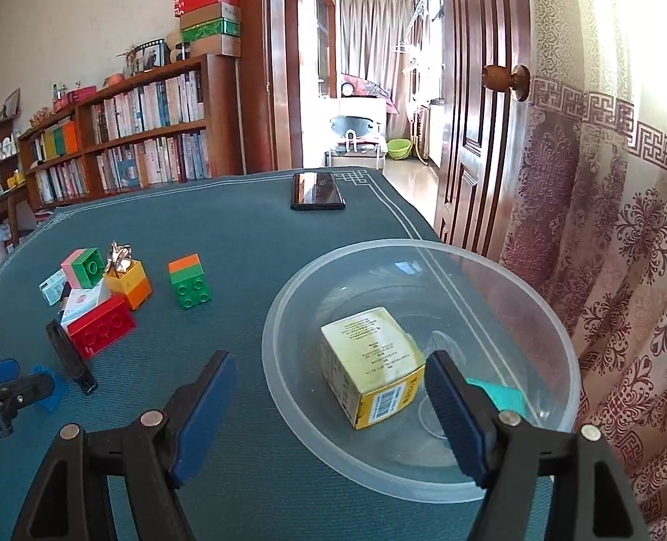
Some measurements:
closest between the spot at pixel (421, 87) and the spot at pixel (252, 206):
The spot at pixel (252, 206)
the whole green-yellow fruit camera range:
Not in the image
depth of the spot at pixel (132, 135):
1.069 metres
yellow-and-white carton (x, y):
(371, 362)
